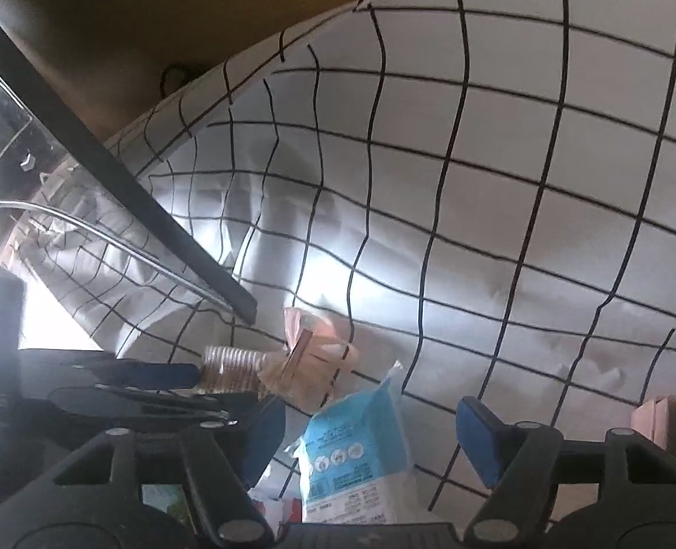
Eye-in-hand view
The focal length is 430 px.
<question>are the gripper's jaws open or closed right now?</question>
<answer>they're open</answer>
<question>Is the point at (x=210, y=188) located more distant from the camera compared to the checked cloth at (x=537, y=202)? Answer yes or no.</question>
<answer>yes</answer>
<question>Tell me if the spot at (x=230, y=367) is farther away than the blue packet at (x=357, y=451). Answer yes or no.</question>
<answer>yes</answer>
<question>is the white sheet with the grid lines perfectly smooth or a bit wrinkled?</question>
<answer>it's a bit wrinkled.</answer>
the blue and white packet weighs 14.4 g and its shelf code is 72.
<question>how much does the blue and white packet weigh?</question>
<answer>it weighs 14.4 g.</answer>
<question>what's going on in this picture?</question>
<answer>a robot gripper is over a white surface with a black grid pattern, with a blue and white packet and a few other items near its jaws.</answer>
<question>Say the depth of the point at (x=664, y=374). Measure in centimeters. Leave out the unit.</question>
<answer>18</answer>
